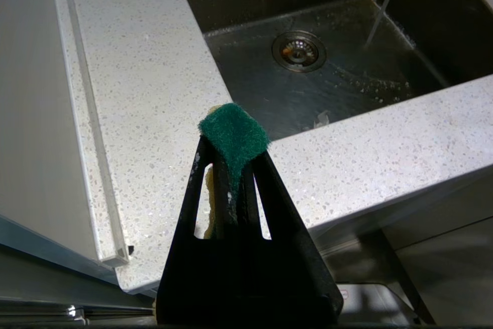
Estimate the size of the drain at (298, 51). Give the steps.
Actual size ~ 11.6 cm
Edges: (272, 51), (325, 51)
Apparent size = 325 - 272 = 53 px
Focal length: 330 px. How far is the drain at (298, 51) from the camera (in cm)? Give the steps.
Distance = focal length * actual size / apparent size = 330 * 11.6 / 53 = 72.2 cm
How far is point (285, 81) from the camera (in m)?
0.679
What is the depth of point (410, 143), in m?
0.345
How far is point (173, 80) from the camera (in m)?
0.399
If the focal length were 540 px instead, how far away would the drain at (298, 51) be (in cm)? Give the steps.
Distance = focal length * actual size / apparent size = 540 * 11.6 / 53 = 118.2 cm
